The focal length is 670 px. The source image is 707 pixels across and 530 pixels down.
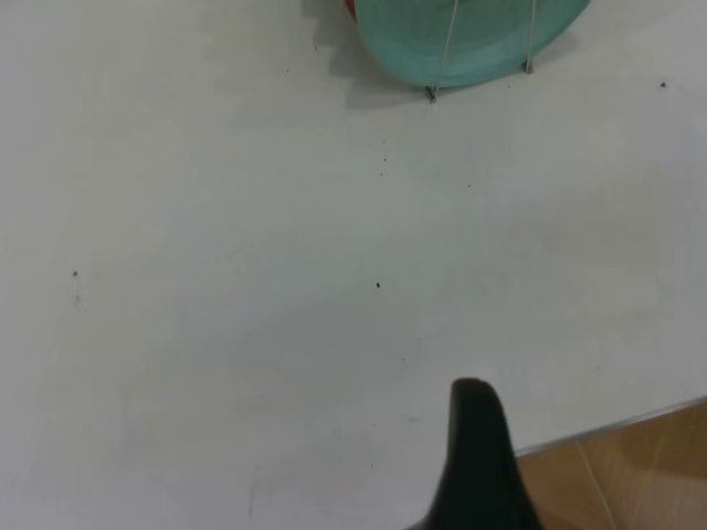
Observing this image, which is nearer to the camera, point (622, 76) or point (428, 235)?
point (428, 235)

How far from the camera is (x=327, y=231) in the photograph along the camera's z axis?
48.9 centimetres

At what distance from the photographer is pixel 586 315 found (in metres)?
0.450

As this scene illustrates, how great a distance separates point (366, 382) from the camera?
1.424ft

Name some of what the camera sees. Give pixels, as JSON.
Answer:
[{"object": "rack wires", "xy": [442, 61]}]

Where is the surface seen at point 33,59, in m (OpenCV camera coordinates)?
(-0.277, -0.181, 0.578)

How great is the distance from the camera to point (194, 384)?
438 millimetres

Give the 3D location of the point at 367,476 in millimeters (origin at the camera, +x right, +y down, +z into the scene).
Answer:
(3, 122, 407)

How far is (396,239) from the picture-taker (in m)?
0.484

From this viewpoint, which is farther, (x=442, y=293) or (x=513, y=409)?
(x=442, y=293)

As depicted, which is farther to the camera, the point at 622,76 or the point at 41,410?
the point at 622,76

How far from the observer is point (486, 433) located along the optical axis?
0.104 m

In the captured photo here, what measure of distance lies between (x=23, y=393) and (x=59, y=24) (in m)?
0.336

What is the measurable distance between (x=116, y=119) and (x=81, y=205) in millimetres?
83

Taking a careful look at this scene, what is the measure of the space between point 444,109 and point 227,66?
0.608ft

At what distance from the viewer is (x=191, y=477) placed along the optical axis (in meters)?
0.410

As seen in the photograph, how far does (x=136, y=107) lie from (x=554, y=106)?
333 mm

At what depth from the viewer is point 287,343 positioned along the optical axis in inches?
17.67
